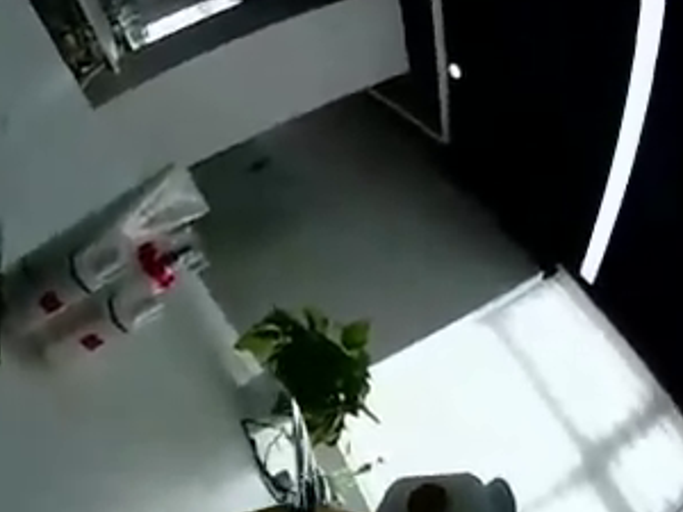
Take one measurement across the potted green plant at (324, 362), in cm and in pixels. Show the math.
Actual size ≈ 34.3 cm
Edges: (283, 310), (366, 415)
Size in pixels = √((366 − 283)² + (415 − 310)²) = 134 px
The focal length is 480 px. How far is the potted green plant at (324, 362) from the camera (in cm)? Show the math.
Distance = focal length × actual size / size in pixels = 480 × 34.3 / 134 = 122.9 cm
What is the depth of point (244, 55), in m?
2.549
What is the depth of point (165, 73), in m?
2.445
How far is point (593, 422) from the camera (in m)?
2.194
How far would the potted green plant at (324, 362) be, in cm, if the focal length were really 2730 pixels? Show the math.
Distance = focal length × actual size / size in pixels = 2730 × 34.3 / 134 = 698.8 cm
